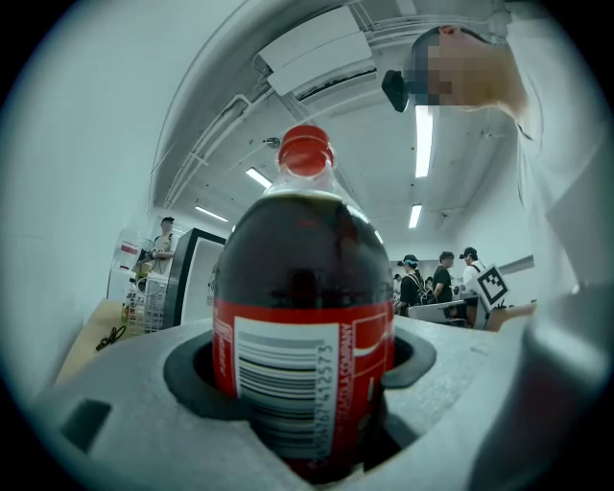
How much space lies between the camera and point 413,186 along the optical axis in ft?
8.927

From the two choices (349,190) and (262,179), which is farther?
(349,190)

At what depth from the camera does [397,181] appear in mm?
2722

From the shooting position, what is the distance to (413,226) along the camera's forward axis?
3385 millimetres

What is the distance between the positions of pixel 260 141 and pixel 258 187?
5.151 ft

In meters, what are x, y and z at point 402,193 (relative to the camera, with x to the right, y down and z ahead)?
(2.279, -1.194, 3.004)

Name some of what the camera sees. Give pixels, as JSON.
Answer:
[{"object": "cola bottle", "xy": [301, 336]}]

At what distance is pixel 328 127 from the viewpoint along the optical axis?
1.891m

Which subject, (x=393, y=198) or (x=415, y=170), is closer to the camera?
(x=415, y=170)

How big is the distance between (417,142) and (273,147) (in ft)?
6.080

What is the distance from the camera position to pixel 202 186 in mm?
3736

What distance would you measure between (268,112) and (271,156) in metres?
0.977

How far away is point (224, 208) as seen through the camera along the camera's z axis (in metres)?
4.937

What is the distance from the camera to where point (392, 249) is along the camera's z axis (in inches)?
191.57

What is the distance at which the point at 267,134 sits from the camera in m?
2.201

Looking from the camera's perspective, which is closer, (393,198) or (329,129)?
(329,129)

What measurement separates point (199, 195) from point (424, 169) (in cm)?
583.6

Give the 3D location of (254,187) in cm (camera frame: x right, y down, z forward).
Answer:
(-148.0, -157.2, 381.2)
